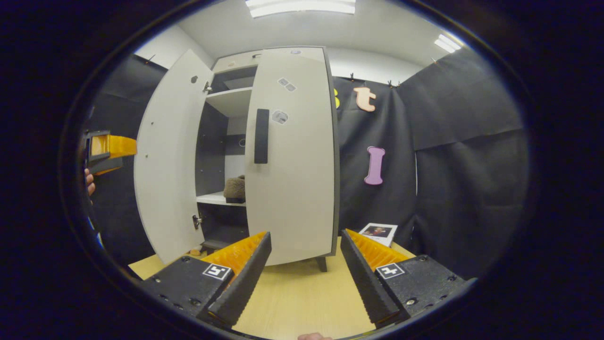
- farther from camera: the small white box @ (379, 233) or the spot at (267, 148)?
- The small white box @ (379, 233)
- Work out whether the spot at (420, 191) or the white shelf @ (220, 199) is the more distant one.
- The spot at (420, 191)
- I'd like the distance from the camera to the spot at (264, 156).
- 0.351 metres
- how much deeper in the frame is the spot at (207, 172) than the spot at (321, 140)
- 0.126 metres
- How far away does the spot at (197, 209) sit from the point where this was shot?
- 0.440 metres
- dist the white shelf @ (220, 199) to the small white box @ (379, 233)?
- 0.672 metres
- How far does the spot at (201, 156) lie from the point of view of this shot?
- 0.494 metres
